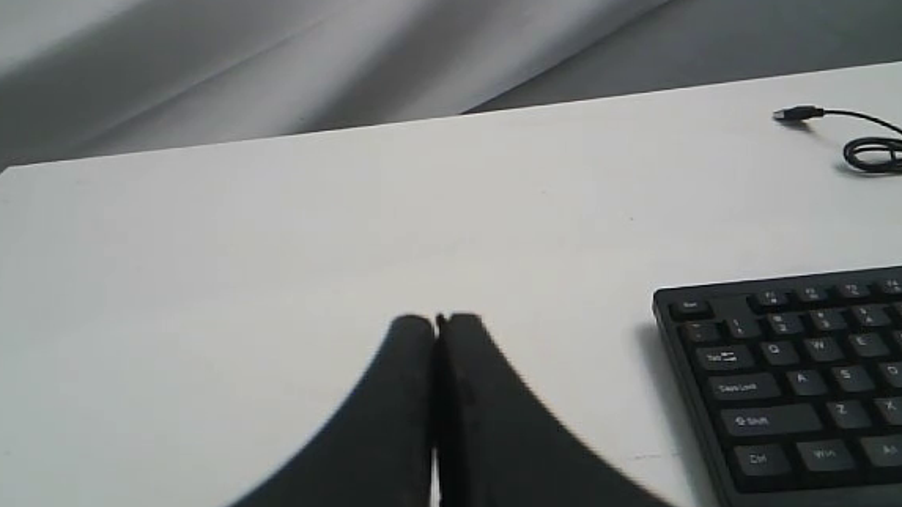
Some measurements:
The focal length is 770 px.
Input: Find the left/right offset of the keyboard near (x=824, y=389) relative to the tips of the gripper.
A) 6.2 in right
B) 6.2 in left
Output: A)
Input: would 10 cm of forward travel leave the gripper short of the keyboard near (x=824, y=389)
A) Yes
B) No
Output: A)
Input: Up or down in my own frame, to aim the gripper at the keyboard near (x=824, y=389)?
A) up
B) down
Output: B)
